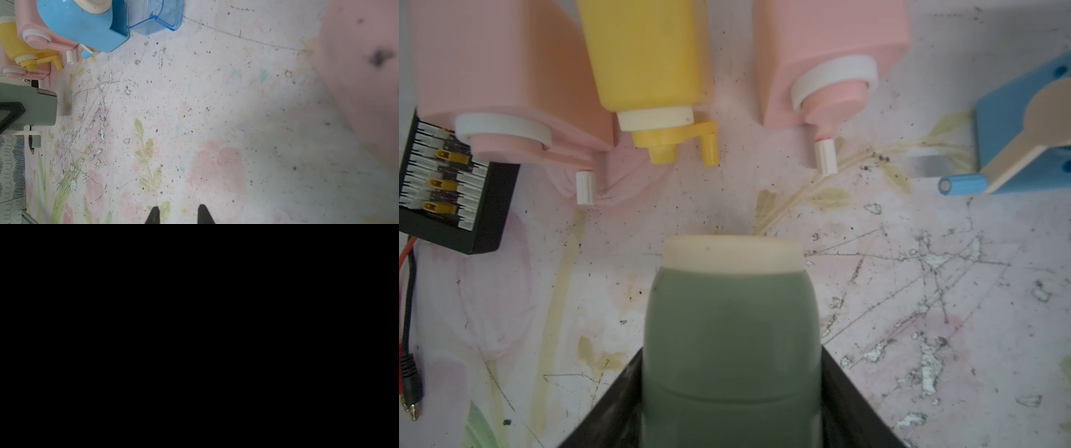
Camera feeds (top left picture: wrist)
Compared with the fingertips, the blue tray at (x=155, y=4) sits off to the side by 2.6 centimetres to the left.
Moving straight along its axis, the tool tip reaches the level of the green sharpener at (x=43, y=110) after 19.2 centimetres.
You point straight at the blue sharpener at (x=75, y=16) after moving 10.5 centimetres to the left and 10.3 centimetres up.
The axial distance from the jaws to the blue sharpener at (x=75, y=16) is 13.2 centimetres.
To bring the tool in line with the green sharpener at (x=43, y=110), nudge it left.
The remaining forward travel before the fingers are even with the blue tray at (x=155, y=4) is 16.5 centimetres.
